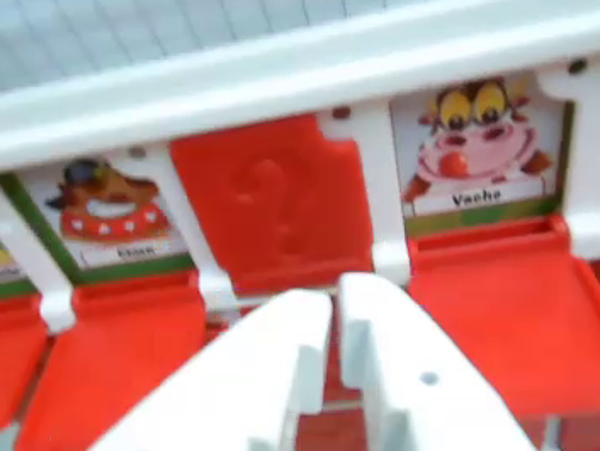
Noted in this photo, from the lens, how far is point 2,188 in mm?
93

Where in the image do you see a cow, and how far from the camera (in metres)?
(478,140), 0.092 metres

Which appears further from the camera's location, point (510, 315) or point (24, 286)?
point (24, 286)

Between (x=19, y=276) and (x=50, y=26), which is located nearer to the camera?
(x=50, y=26)

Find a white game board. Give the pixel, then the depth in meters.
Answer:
(286, 72), 0.076 meters

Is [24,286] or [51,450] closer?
[51,450]

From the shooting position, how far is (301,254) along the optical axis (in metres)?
0.099

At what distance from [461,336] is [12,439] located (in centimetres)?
11.1

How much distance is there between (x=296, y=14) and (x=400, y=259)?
0.147ft

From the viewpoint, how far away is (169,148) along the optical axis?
8.6 cm

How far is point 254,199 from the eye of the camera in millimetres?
91

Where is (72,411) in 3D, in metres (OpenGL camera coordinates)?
(-0.035, -0.029, -0.089)

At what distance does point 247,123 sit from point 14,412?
6.1cm

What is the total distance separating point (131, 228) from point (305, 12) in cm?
5.1

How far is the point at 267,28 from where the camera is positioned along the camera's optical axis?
7.4 centimetres

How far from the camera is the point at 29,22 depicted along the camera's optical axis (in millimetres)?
73

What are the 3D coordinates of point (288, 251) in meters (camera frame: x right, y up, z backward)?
(-0.002, -0.004, -0.099)

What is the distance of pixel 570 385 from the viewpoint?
7.9cm

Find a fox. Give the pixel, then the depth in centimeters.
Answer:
(107, 208), 10.1 centimeters

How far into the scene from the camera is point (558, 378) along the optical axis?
0.080m
